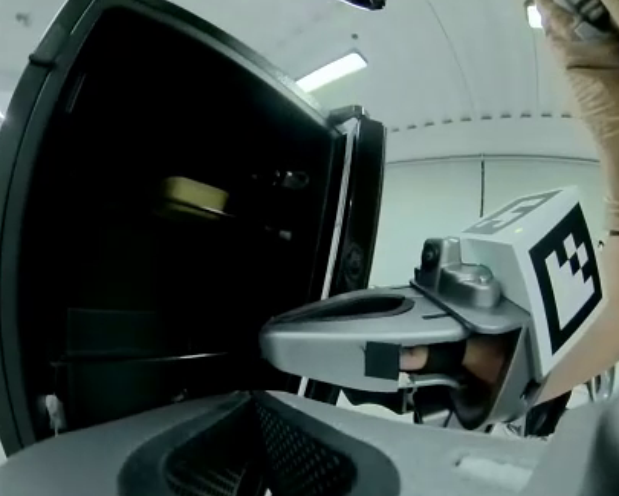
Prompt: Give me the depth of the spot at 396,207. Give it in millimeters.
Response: That's 3527 mm.

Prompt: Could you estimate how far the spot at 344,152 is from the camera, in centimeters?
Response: That's 35.2 cm.

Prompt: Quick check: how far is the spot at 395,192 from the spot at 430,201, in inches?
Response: Around 21.3 in, point to point.

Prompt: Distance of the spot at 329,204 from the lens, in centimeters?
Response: Its depth is about 35.4 cm.

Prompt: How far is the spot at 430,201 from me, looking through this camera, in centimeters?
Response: It's 325.2 cm away.

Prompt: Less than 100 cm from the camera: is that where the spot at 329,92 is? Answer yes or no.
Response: no

